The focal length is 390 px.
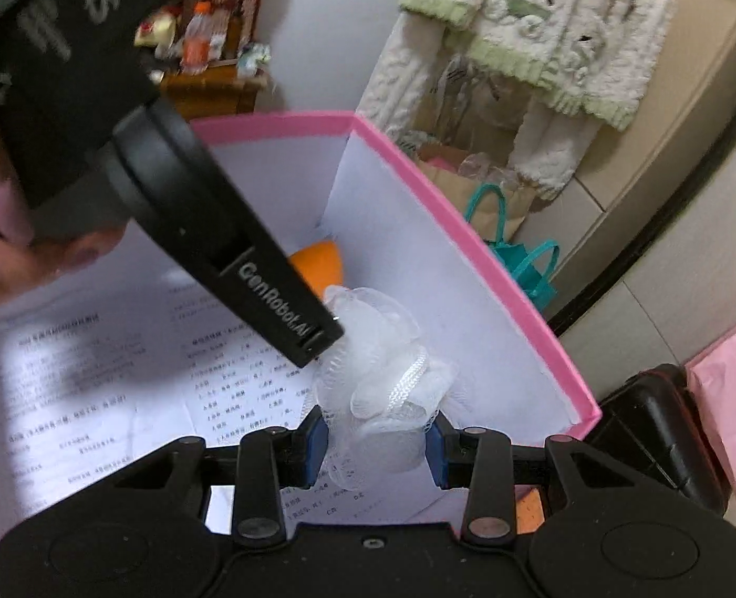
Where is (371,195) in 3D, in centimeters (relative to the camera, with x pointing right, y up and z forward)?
(0.2, 6.3, 23.5)

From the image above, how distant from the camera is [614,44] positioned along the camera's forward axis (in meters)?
0.56

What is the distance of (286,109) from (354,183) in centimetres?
117.2

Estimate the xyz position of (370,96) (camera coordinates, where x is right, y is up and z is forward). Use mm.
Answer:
(3, 410, 717)

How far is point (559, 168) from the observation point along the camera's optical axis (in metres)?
0.89

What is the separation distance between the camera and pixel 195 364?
20.4cm

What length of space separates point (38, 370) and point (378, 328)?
0.654ft

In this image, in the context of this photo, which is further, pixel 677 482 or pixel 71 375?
pixel 677 482

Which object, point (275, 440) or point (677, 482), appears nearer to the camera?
point (275, 440)

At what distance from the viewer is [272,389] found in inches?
8.31

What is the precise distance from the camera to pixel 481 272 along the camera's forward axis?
0.18 m

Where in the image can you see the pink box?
(479, 249)

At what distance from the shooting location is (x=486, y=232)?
923mm

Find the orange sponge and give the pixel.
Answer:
(321, 265)

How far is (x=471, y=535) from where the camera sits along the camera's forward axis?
0.174 feet

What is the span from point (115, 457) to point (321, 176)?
0.20m

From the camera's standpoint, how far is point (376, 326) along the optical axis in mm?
142

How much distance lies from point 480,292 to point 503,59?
0.61 m

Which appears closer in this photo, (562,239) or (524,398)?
(524,398)
